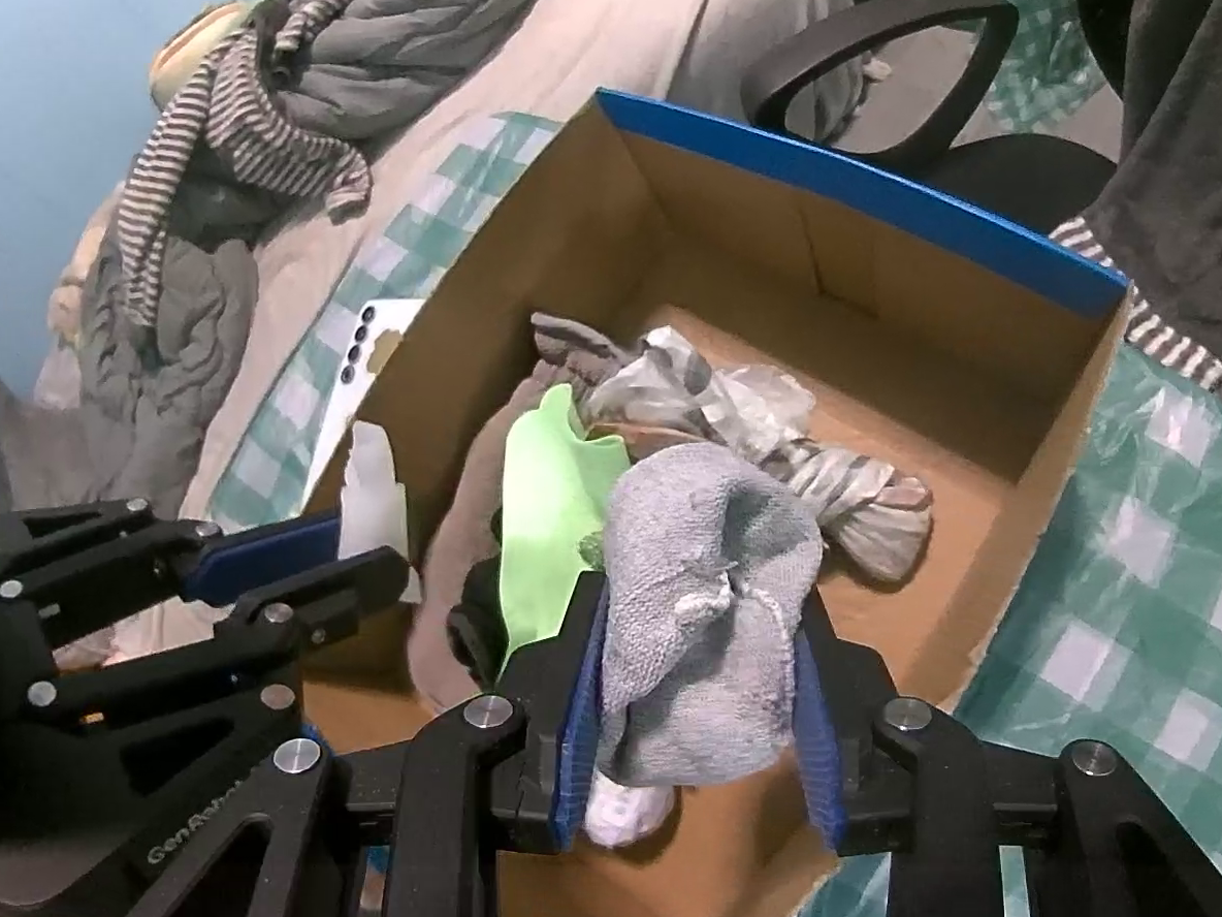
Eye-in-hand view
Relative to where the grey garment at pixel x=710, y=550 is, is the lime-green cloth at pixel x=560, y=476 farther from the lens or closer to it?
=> Farther
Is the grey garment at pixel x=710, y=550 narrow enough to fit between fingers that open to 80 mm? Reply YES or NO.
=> YES
